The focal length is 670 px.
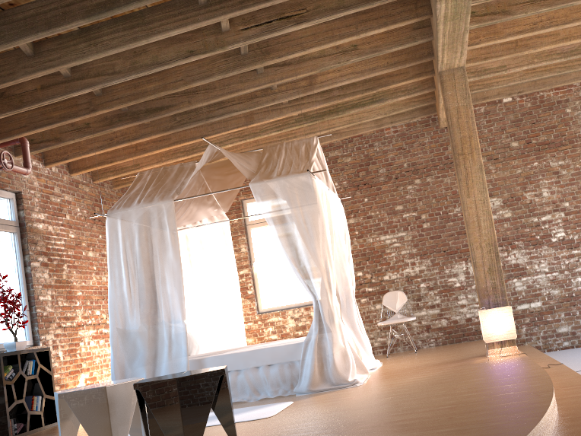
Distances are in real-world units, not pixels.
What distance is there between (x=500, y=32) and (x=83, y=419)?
5.92m

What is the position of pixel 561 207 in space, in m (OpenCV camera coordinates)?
(3.84, -0.15, 9.38)

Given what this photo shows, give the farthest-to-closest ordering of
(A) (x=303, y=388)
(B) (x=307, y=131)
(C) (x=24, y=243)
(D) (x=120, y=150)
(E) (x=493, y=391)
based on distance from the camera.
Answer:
(B) (x=307, y=131), (D) (x=120, y=150), (C) (x=24, y=243), (A) (x=303, y=388), (E) (x=493, y=391)

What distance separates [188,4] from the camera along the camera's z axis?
5.77 metres

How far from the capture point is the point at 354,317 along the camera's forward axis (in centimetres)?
784

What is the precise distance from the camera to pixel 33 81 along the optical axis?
6.70 meters

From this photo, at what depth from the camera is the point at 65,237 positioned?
8698mm

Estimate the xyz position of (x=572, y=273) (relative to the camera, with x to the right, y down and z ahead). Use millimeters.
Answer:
(3965, 777, 9241)

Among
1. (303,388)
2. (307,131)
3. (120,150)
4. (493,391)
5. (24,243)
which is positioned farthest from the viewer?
(307,131)

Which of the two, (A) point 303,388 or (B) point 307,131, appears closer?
(A) point 303,388

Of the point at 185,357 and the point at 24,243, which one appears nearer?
the point at 185,357

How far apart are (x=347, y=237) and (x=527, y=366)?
123 inches

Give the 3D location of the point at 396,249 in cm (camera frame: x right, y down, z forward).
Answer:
(157, 47, 984)

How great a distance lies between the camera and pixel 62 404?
4477 millimetres

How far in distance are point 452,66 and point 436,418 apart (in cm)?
452

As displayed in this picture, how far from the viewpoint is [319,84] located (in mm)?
7883

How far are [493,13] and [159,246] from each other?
4160mm

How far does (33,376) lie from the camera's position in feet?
22.9

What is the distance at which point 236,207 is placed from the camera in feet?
34.4

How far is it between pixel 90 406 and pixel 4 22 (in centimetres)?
316

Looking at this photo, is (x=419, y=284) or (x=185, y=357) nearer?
(x=185, y=357)

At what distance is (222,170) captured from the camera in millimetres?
8050

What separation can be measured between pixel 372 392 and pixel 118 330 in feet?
9.01
